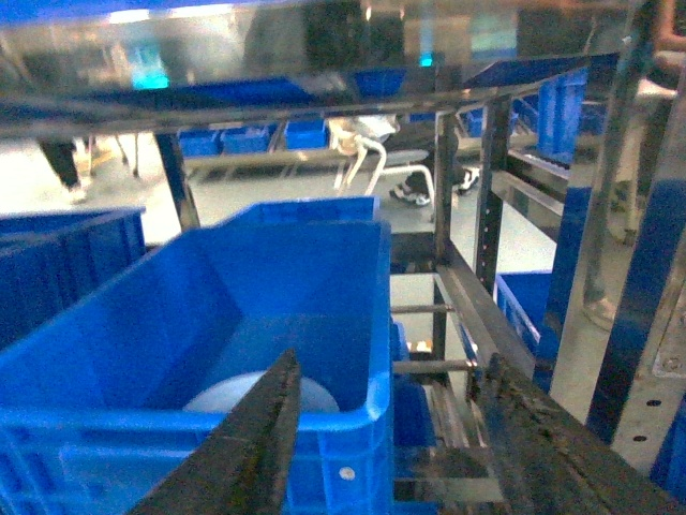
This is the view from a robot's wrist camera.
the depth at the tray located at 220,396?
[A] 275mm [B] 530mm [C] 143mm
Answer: B
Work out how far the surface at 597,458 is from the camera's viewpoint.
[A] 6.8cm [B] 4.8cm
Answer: A
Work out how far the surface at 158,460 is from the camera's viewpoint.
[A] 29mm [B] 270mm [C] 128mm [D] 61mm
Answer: B
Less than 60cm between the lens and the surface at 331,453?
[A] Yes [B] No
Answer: A
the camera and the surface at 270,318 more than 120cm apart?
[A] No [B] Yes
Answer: A
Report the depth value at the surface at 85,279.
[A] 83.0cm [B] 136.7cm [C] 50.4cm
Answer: A
